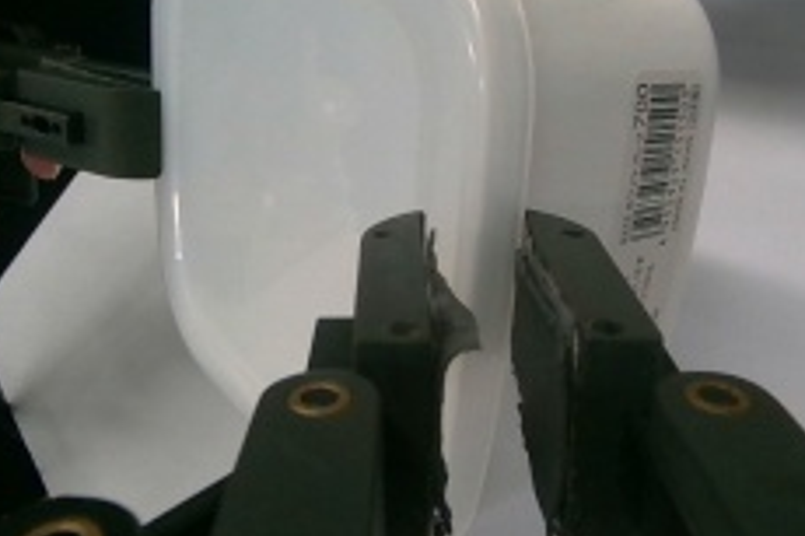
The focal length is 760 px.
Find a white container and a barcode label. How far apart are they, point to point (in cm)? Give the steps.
White container: at (376, 29), depth ≈ 12.0 cm
Barcode label: at (663, 117), depth ≈ 13.2 cm
Offset across the image ≈ 5.1 cm
Depth offset = 13.2 − 12.0 = 1.2 cm
Total distance = √(offset across the image² + depth offset²) = √(5.1² + 1.2²) = 5.2 cm
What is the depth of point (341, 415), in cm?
6.7
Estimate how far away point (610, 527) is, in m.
0.079
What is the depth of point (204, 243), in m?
0.194
